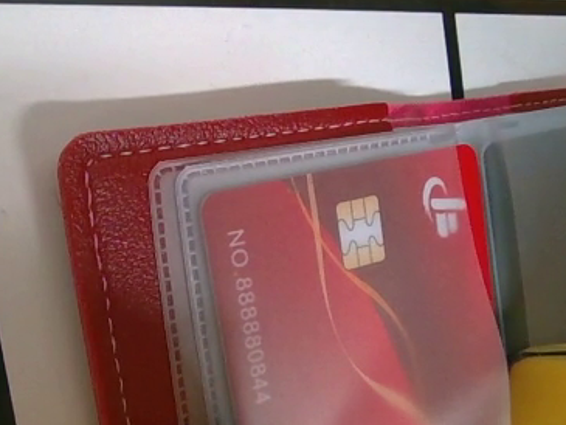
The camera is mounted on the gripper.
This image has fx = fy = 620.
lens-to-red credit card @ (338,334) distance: 9.8 cm.
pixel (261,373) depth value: 9.1 cm.
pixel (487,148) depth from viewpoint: 12.2 cm.
